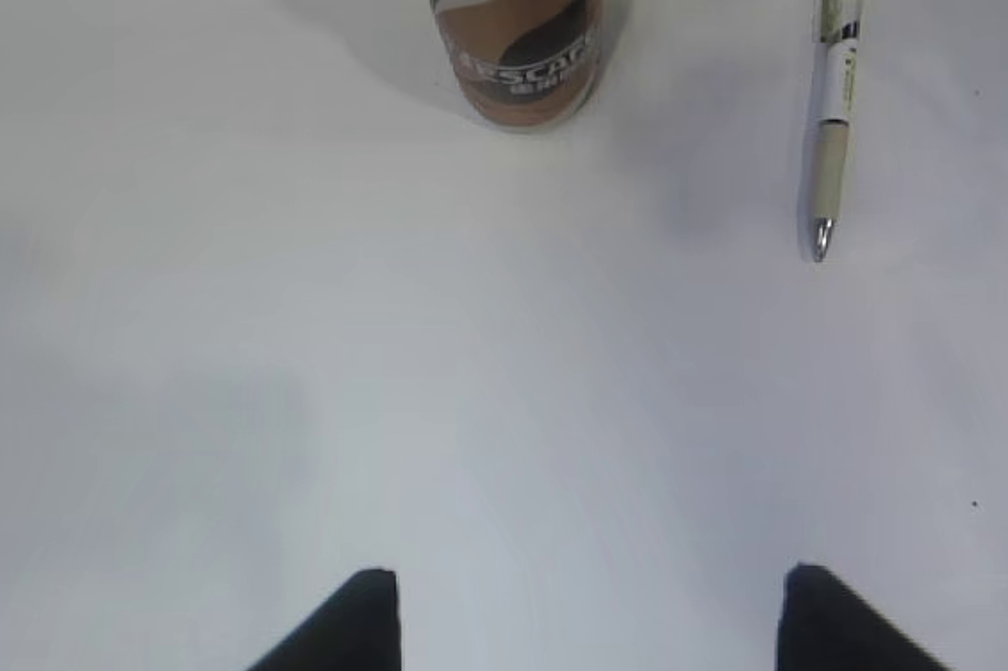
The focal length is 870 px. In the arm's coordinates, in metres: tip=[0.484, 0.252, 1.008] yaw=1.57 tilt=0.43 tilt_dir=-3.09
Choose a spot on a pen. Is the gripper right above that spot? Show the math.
Pen: pixel (826, 191)
Going straight down, the gripper lands at: (592, 514)
Error right in the picture ≈ 0.090 m
Error up in the picture ≈ 0.127 m
Picture right, in the arm's axes = (cos(yaw), sin(yaw)) = (cos(1.57), sin(1.57)) = (0.001, 1.000)
Picture up, in the arm's axes = (-sin(yaw), cos(yaw)) = (-1.000, 0.001)
Move = error right × picture right + error up × picture up = 0.090 × (0.001, 1.000) + 0.127 × (-1.000, 0.001) = (-0.127, 0.090) m
Target = tip + move = (0.484, 0.252) + (-0.127, 0.090) = (0.357, 0.342) m
Length of the move = √((-0.127)² + 0.090²) = 0.156 m
Lined up (within 0.02 m)? 0.156 ≥ 0.02, so no
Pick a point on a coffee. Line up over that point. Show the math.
Coffee: pixel (525, 54)
Going straight down, the gripper lands at: (592, 514)
Error right in the picture ≈ -0.023 m
Error up in the picture ≈ 0.152 m
Picture right, in the arm's axes = (cos(yaw), sin(yaw)) = (cos(1.57), sin(1.57)) = (0.001, 1.000)
Picture up, in the arm's axes = (-sin(yaw), cos(yaw)) = (-1.000, 0.001)
Move = error right × picture right + error up × picture up = -0.023 × (0.001, 1.000) + 0.152 × (-1.000, 0.001) = (-0.152, -0.023) m
Target = tip + move = (0.484, 0.252) + (-0.152, -0.023) = (0.332, 0.229) m
Length of the move = √((-0.152)² + (-0.023)²) = 0.154 m
Already lined up (within 0.02 m)? 0.154 ≥ 0.02, so no
